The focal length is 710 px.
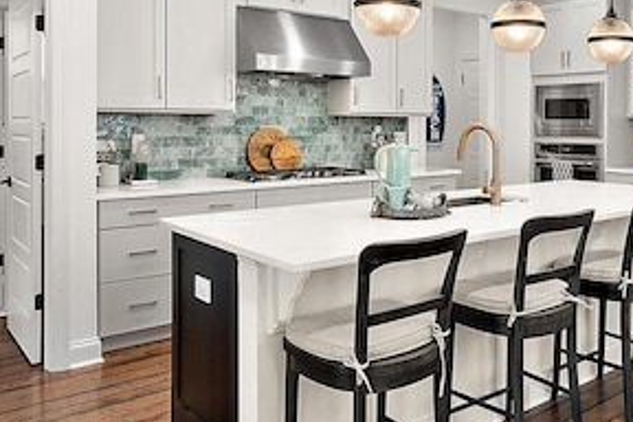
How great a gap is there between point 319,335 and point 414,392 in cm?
75

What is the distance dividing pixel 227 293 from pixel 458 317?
860 millimetres

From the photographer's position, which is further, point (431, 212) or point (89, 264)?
point (89, 264)

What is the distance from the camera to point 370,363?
2153 millimetres

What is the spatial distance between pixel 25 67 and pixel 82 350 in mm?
1588

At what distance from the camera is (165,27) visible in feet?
15.0

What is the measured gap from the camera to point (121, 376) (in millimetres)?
3935

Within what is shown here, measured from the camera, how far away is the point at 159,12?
454 centimetres

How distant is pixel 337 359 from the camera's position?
7.09ft

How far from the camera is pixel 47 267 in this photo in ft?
13.2

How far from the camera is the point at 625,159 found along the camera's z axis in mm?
5910

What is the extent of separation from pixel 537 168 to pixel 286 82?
2552 mm

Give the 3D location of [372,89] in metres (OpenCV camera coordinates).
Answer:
(0.45, -0.96, 5.52)

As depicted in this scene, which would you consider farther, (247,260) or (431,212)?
(431,212)

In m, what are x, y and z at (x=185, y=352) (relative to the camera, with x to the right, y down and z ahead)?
(-0.48, 0.53, 2.99)

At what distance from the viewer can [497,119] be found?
665 centimetres

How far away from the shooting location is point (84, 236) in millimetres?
4064

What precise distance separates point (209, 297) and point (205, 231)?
0.24m

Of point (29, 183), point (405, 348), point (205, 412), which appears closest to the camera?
point (405, 348)

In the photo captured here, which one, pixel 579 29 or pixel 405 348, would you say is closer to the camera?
pixel 405 348

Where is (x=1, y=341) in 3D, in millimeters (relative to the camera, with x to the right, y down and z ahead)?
(-1745, 715, 4602)

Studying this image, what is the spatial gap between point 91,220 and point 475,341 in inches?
85.1

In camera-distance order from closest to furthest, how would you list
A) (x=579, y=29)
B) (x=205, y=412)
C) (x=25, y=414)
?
1. (x=205, y=412)
2. (x=25, y=414)
3. (x=579, y=29)
